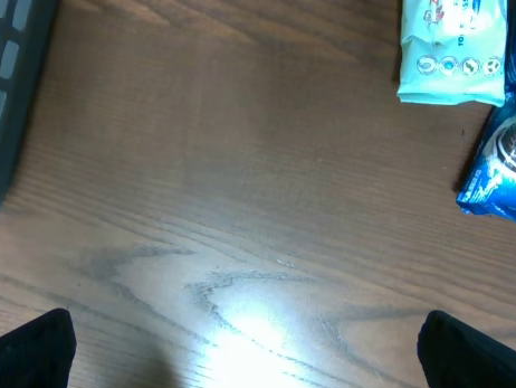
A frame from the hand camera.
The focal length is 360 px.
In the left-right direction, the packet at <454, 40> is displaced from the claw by 152 millimeters to the right.
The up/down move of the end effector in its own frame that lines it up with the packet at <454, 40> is 63 millimeters up.
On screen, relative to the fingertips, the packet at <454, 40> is higher.
